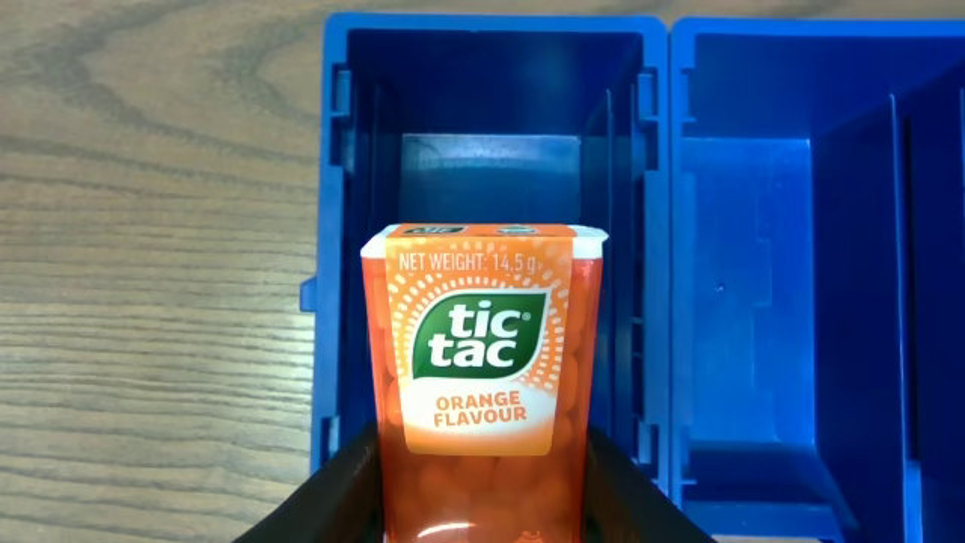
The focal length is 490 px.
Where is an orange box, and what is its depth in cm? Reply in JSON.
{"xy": [480, 288], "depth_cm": 7.7}
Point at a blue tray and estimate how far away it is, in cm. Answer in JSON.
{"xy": [778, 401], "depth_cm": 20.7}
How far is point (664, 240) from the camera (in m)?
0.132
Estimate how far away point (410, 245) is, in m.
0.077
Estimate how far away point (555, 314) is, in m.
0.078
